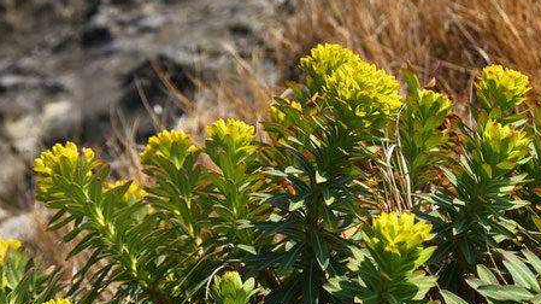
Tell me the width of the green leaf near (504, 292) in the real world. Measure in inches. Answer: Approx. 0.5 inches.
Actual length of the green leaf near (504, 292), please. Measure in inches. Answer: Approx. 1.9 inches.
